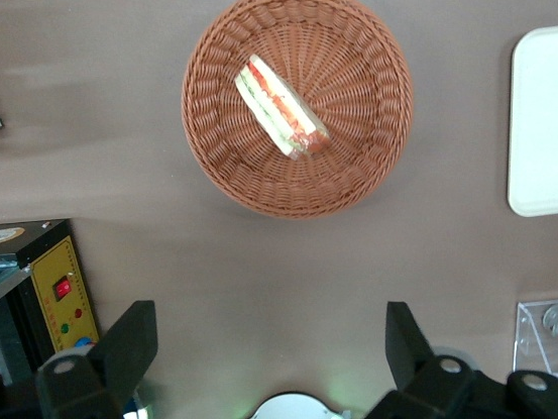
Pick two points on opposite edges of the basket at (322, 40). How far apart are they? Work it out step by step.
Physical size ≈ 28.8 cm
Opposite edges: (195, 50), (400, 153)
Size in pixels = √((400 − 195)² + (153 − 50)²) = 229 px
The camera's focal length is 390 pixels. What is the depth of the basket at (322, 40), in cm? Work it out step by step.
Distance from the camera = focal length × physical size / size in pixels = 390 × 28.8 / 229 = 49.0 cm
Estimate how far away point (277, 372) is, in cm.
67.9
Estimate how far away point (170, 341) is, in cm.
66.0
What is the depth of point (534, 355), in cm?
66.8
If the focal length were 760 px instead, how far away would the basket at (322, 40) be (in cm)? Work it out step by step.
Distance from the camera = focal length × physical size / size in pixels = 760 × 28.8 / 229 = 95.6 cm
